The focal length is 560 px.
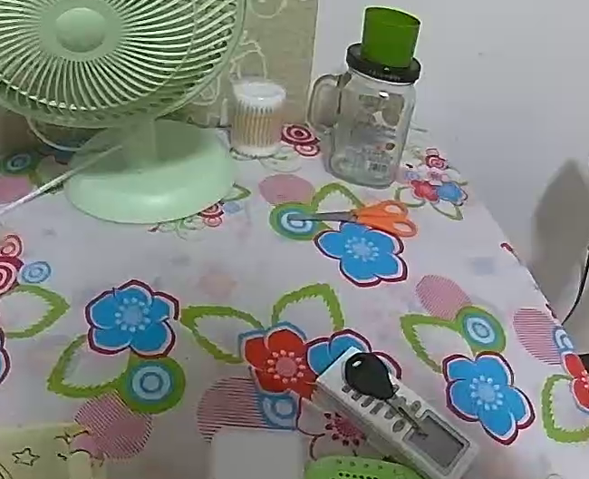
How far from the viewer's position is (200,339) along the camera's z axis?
1.346 feet

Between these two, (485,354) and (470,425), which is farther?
(485,354)

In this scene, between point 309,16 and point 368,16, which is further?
point 309,16

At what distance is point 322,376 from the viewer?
381mm

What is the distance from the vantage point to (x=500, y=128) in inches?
30.78

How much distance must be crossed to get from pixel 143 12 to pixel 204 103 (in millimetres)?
300

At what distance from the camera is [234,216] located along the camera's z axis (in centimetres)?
53.1

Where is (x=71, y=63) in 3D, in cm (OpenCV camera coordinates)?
(-14.5, -13.3, 35.9)

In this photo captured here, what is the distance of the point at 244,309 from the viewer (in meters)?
0.443

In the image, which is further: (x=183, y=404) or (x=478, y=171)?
(x=478, y=171)

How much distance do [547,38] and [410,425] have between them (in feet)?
1.991

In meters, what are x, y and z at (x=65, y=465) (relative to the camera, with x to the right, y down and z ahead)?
(-0.120, 0.116, 0.257)

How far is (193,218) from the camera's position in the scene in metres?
0.522

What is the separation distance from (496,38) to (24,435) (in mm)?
709

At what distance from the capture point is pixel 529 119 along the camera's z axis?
0.784 metres

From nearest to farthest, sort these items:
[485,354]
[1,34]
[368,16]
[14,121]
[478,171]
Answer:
[1,34] < [485,354] < [368,16] < [14,121] < [478,171]

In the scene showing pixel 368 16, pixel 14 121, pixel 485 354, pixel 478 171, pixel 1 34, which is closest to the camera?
pixel 1 34

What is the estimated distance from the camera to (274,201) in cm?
55.5

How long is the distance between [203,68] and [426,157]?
13.67 inches

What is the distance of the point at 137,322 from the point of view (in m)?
0.418

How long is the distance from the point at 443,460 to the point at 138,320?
251mm

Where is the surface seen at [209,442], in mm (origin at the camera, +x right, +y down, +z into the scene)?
(-51, 124, 321)

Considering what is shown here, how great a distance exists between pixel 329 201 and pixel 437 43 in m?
0.285
